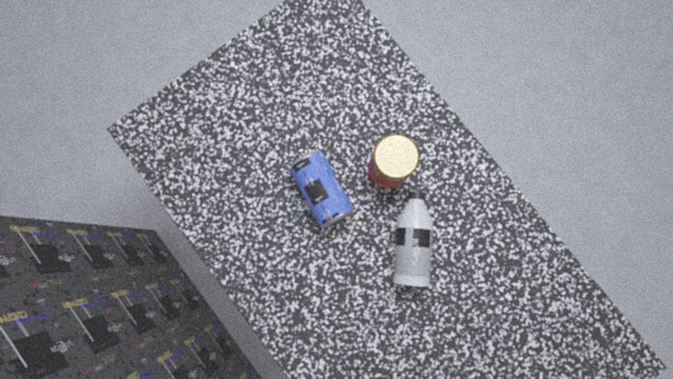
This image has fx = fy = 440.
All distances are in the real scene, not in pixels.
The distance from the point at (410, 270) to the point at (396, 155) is 189 mm.
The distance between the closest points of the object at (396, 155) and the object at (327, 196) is 56 mm.
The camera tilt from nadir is 7 degrees.
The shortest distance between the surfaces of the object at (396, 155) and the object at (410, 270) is 18 mm.
